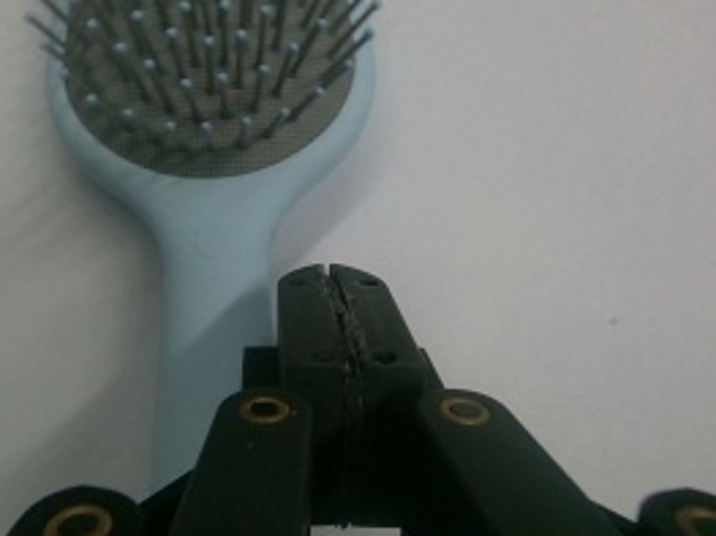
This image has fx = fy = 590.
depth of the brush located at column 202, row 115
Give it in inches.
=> 4 in
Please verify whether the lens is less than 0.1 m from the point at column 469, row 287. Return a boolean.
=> false
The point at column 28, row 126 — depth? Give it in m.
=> 0.13 m
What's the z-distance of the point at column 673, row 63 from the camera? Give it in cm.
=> 17 cm
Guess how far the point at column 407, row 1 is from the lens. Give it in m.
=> 0.16 m
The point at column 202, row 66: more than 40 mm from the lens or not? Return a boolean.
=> true
